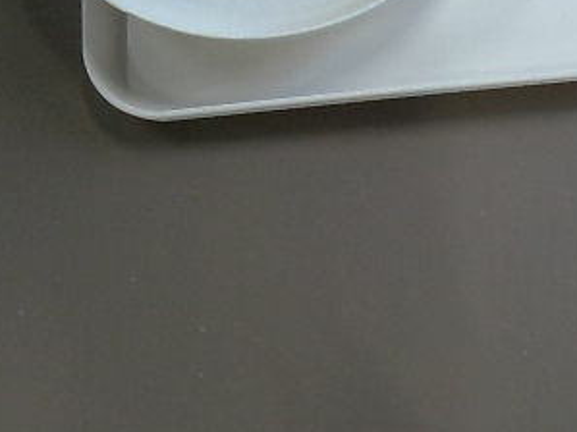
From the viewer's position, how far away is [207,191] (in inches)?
14.74

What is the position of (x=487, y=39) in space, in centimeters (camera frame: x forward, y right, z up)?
(36.4, 8.1, 7.2)

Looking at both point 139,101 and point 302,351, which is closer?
point 302,351

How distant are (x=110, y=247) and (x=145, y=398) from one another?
64 millimetres

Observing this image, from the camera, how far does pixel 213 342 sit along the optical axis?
1.186 feet

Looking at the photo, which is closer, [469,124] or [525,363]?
[525,363]

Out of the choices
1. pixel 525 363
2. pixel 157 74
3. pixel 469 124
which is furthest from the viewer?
pixel 157 74

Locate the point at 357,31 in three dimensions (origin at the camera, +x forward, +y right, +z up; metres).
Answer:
(0.374, 0.029, 0.076)

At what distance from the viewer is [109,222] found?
1.246 ft

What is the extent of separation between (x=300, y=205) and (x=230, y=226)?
0.03 metres

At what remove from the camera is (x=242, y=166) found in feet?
1.23

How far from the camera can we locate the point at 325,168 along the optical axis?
1.205 ft

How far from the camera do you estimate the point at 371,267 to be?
35.6 cm

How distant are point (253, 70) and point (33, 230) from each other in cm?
11.4

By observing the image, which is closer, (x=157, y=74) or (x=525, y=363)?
(x=525, y=363)

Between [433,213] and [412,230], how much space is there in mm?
11

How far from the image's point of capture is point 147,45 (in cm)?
39.0

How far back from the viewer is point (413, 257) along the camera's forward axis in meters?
0.35

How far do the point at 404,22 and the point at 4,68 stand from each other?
6.85 inches

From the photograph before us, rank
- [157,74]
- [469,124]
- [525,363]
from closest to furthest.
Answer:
[525,363]
[469,124]
[157,74]

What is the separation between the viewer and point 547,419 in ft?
1.09

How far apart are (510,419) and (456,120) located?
122 millimetres

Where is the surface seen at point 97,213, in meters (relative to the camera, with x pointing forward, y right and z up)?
(0.382, -0.079, 0.001)
